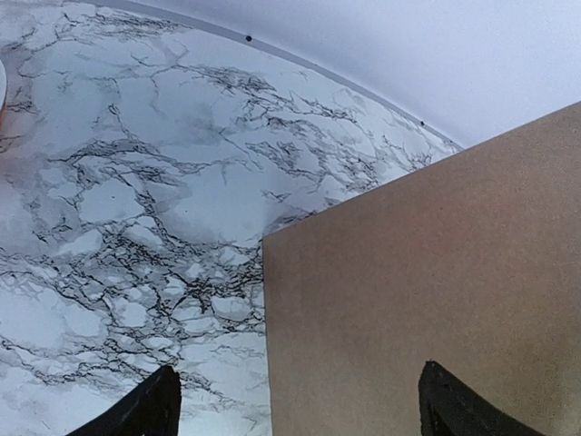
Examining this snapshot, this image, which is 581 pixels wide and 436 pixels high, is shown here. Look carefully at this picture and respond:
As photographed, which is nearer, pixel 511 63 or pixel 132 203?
pixel 132 203

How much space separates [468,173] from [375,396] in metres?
0.137

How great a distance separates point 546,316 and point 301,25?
439 mm

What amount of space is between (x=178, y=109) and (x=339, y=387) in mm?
294

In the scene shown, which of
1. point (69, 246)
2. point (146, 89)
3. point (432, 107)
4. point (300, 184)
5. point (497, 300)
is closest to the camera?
point (497, 300)

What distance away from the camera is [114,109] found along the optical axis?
0.818ft

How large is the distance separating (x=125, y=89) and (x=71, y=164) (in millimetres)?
98

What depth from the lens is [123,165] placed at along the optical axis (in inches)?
9.69

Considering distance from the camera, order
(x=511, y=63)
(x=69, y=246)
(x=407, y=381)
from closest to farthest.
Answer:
(x=407, y=381) → (x=69, y=246) → (x=511, y=63)

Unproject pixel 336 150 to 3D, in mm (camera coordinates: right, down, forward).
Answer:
(54, -99, 404)

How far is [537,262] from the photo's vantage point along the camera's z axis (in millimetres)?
98

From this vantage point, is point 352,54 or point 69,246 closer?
point 69,246

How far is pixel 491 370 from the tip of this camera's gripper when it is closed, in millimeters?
87

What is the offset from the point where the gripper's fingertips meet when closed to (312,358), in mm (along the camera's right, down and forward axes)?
(12, 50, 128)

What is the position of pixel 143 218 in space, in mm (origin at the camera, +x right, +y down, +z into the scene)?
(-134, -5, 247)

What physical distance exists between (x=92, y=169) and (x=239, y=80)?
20.3cm

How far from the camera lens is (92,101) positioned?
23.7 cm

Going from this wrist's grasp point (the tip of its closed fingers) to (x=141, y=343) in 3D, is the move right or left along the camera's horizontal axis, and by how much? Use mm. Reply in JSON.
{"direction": "left", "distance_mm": 130}

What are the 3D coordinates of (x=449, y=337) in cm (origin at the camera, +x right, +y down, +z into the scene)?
(7.4, 5.5, 12.9)

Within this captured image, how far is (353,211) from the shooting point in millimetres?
202

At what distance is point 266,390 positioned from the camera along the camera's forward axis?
0.270 meters

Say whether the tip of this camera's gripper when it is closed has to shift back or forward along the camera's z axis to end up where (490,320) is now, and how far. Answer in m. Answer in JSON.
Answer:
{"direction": "forward", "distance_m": 0.019}

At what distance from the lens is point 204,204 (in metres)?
0.283

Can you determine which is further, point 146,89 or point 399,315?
point 146,89

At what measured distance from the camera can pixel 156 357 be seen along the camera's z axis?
0.224 meters

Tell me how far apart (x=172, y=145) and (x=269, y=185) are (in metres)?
0.111

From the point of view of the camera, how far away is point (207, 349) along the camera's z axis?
0.823 ft
